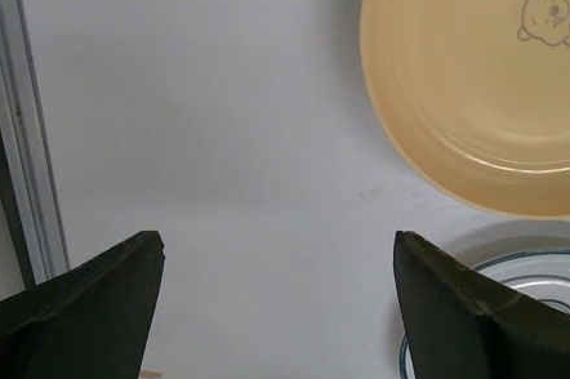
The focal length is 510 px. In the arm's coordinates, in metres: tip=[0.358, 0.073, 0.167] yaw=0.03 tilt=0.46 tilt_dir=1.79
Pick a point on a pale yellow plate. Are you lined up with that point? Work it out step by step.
Pale yellow plate: pixel (537, 38)
Where the gripper would land: (308, 105)
Gap right in the picture ≈ 0.112 m
Gap up in the picture ≈ 0.040 m
Picture right, in the arm's axes = (cos(yaw), sin(yaw)) = (cos(0.03), sin(0.03)) = (1.000, 0.030)
Picture up, in the arm's axes = (-sin(yaw), cos(yaw)) = (-0.030, 1.000)
Move = gap right × picture right + gap up × picture up = 0.112 × (1.000, 0.030) + 0.040 × (-0.030, 1.000) = (0.111, 0.043) m
Target = tip + move = (0.358, 0.073) + (0.111, 0.043) = (0.469, 0.116) m
Distance to move = √(0.111² + 0.043²) = 0.119 m
Lined up (within 0.02 m)? 0.119 ≥ 0.02, so no
